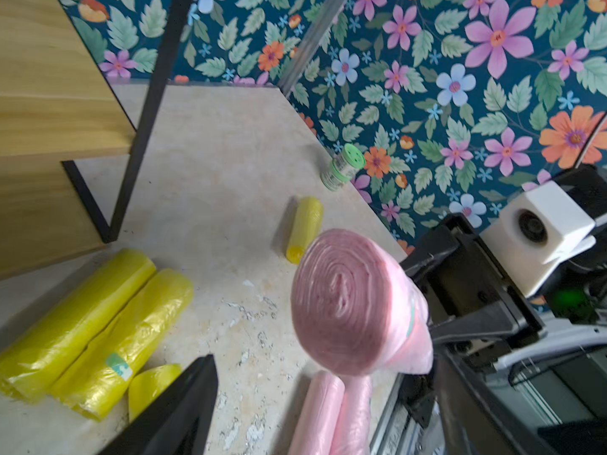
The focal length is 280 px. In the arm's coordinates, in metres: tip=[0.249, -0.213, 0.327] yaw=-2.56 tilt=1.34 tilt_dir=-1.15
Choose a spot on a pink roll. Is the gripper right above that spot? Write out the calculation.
Pink roll: at (310, 445)
Spot straight below the gripper: (332, 369)
Gap right in the image: about 0.165 m (measured in the arm's xy plane; from this camera angle, the point appears left of the landing spot)
Gap up in the image: about 0.033 m (measured in the arm's xy plane; from this camera angle, the point appears below the landing spot)
Image right, in the arm's axes = (cos(yaw), sin(yaw)) = (cos(-2.56), sin(-2.56)) = (-0.836, -0.549)
Image up, in the arm's axes = (-sin(yaw), cos(yaw)) = (0.549, -0.836)
Move = gap right * image right + gap up * image up = 0.165 * (-0.836, -0.549) + 0.033 * (0.549, -0.836) = (-0.120, -0.118) m
Goal = tip + move = (0.249, -0.213) + (-0.120, -0.118) = (0.129, -0.331) m
Distance to move = sqrt((-0.120)^2 + (-0.118)^2) = 0.168 m
Lined up (within 0.02 m)? 0.168 >= 0.02, so no
